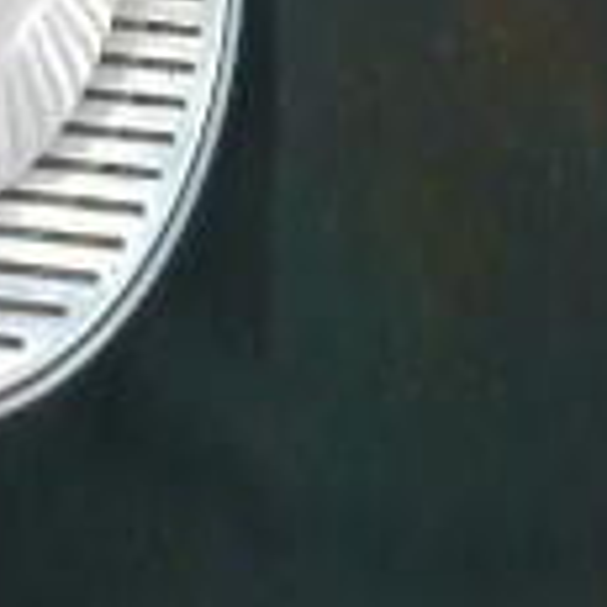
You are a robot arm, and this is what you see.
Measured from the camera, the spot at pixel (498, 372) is 318 mm away.
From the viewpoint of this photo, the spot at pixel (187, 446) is 319 mm away.
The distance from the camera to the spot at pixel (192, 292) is 320 mm.
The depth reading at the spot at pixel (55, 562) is 318 mm.
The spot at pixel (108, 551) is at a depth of 318 mm.
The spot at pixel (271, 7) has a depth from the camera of 323 mm.
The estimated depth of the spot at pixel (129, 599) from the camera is 317 mm.
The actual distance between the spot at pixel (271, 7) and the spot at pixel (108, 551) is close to 98 mm.
